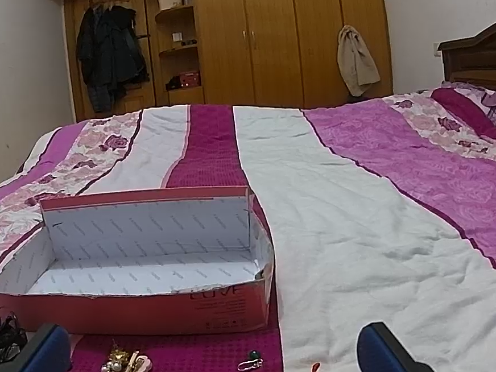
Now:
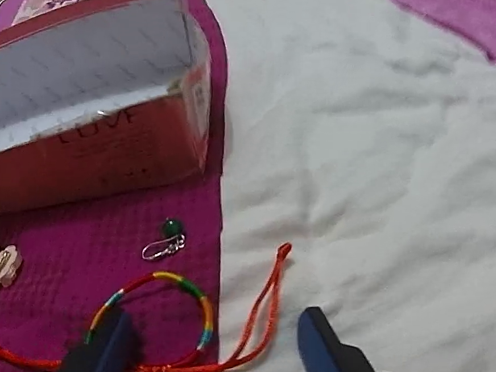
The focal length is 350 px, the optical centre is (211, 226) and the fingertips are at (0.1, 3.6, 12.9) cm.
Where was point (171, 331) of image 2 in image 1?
out of view
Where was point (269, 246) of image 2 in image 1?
[309, 366]
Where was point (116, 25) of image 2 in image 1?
[199, 210]
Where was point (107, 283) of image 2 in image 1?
out of view
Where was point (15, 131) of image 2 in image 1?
[114, 274]
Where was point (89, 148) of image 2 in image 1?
[205, 305]
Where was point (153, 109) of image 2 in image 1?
[248, 288]
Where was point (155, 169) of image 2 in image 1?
[241, 321]
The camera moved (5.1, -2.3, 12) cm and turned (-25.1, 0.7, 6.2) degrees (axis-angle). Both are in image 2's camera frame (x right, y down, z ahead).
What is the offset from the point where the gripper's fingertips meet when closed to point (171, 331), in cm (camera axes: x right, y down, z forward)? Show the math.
Same point in image 1: out of view, so can't triangulate
Estimated depth ≈ 12.0 cm
Right of the camera = (x − centre x) × depth / focal length = (171 − 211) × 12.0 / 350 = -1.4 cm
Down from the camera = (y − centre y) × depth / focal length = (331 − 226) × 12.0 / 350 = 3.6 cm
From the fingertips = (right, down, depth) − fingertips = (-1.4, 3.6, 12.0) − (0.1, 3.6, 12.9) = (-1.5, 0.0, -0.9) cm
Between the fingers? yes
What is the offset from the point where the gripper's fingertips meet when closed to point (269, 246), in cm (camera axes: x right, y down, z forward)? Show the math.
Same point in image 1: (309, 366)
Lens distortion: too large to triangulate
Estimated depth ≈ 13.8 cm
Right of the camera = (x − centre x) × depth / focal length = (269 − 211) × 13.8 / 350 = 2.3 cm
Down from the camera = (y − centre y) × depth / focal length = (246 − 226) × 13.8 / 350 = 0.8 cm
From the fingertips = (right, down, depth) − fingertips = (2.3, 0.8, 13.8) − (0.1, 3.6, 12.9) = (2.2, -2.8, 0.9) cm
Between the fingers? no
